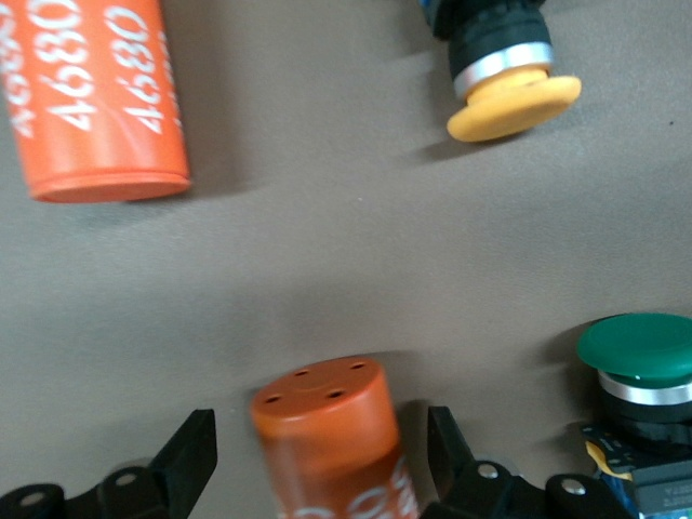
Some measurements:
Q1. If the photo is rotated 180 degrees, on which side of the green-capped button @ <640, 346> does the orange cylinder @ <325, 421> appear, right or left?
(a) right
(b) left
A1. a

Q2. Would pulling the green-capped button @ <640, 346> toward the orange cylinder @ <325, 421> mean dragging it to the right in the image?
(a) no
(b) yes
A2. a

